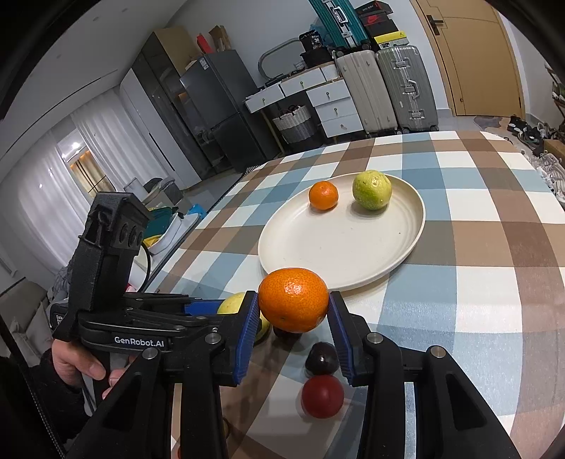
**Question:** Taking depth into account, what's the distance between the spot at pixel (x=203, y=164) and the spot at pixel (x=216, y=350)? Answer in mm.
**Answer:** 3138

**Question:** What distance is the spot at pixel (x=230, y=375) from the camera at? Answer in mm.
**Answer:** 63

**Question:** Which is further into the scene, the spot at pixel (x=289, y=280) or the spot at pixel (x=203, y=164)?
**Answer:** spot at pixel (x=203, y=164)

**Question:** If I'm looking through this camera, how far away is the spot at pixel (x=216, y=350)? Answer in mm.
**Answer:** 71

